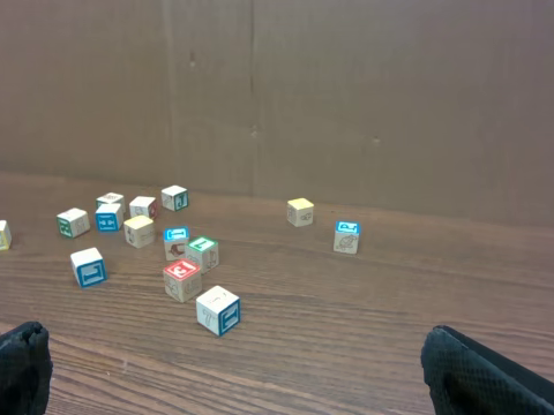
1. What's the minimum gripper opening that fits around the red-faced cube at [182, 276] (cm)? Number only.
3.7
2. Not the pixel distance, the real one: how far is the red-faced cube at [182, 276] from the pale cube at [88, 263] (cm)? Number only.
11.4
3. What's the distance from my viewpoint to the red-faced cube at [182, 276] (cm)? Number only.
39.2
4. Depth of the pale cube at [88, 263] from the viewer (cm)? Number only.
41.7
